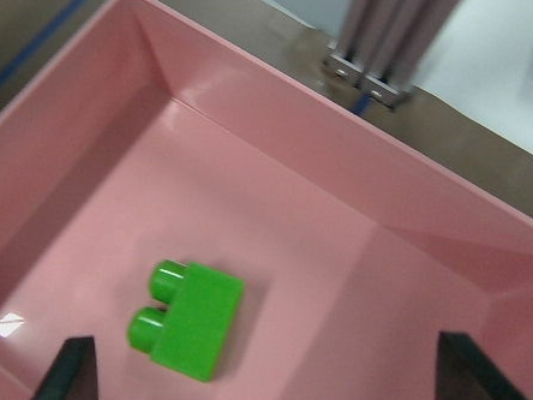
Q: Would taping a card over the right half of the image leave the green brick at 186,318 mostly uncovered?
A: yes
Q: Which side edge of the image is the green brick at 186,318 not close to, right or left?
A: right
